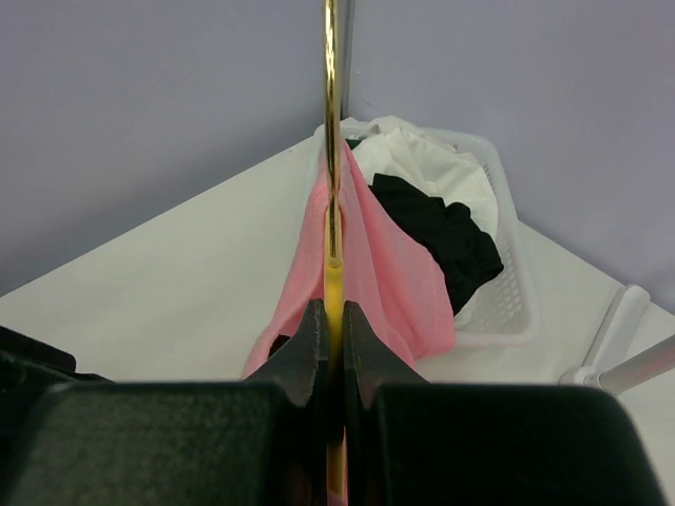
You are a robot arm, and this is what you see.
What is the depth value of the surface at (220,390) in cm? Number only.
3.4
Which lies at the greater depth: the surface at (63,218) or the surface at (652,37)?
surface at (63,218)
Depth of the surface at (644,42) from the viewer in cm? Number only.
42.7
From the camera, how far is the surface at (522,105) in cm? Number only.
55.5
